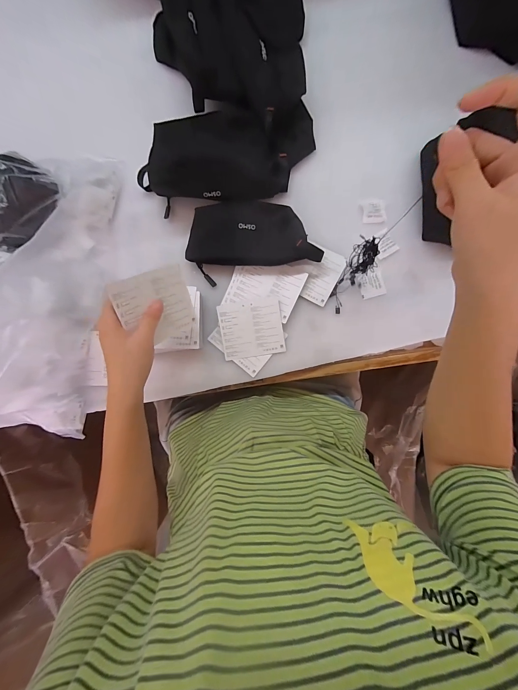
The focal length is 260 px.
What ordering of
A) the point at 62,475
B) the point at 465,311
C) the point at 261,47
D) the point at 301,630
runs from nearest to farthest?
1. the point at 301,630
2. the point at 465,311
3. the point at 261,47
4. the point at 62,475

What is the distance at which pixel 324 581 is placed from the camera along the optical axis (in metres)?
0.20

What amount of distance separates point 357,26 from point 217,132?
319mm

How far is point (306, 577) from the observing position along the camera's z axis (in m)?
0.20

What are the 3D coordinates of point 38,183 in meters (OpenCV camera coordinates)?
(-0.327, -0.239, 0.390)

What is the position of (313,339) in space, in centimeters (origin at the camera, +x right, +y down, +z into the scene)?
(9.0, -1.0, 43.6)

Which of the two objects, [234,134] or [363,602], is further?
[234,134]

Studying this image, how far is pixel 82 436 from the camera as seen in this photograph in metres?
0.41

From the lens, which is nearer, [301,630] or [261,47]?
[301,630]

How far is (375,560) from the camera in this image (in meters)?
0.20

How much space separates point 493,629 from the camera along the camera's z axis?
15.5 cm

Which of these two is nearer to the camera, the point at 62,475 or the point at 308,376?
the point at 308,376

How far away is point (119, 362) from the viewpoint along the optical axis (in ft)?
0.98

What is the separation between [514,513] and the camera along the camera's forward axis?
220 mm

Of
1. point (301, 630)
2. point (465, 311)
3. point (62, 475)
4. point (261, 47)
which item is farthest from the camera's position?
point (62, 475)

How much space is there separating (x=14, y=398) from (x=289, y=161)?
56.0cm

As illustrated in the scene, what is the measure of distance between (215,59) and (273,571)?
0.64 metres

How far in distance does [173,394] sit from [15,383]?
8.60 inches

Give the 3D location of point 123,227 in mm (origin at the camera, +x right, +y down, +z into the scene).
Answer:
(-223, -193, 433)

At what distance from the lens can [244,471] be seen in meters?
0.30

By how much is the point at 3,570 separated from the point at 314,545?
4.049 feet

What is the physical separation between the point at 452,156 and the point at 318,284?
0.26m

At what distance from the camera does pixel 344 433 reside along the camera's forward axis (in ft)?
1.36
